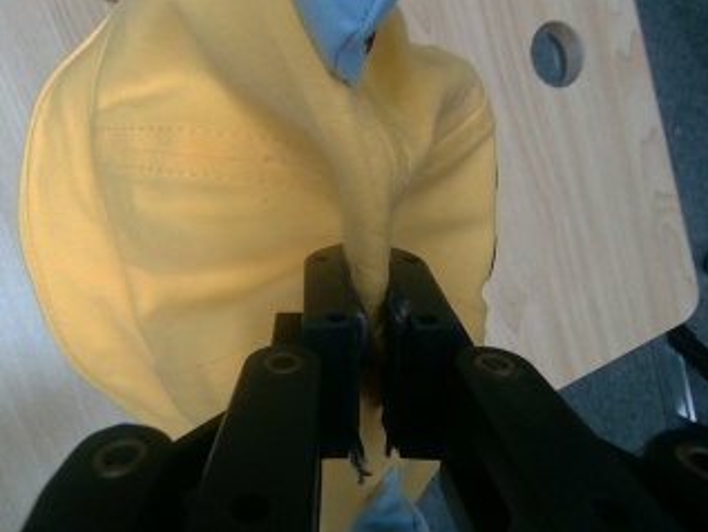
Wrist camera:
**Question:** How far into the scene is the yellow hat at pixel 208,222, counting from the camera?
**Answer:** 138 millimetres, roughly.

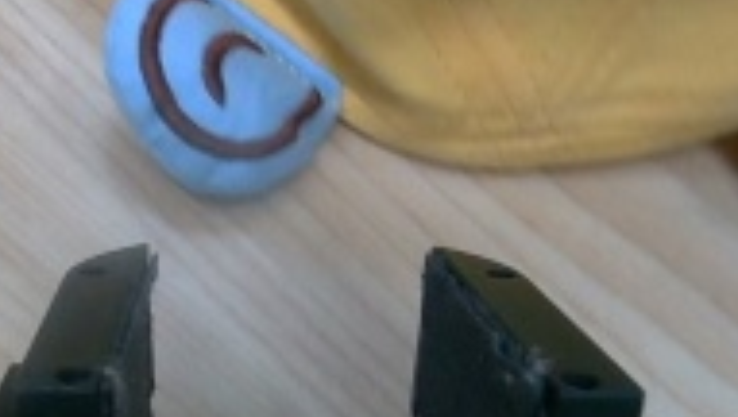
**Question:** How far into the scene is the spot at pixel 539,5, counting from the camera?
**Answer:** 152 millimetres, roughly.

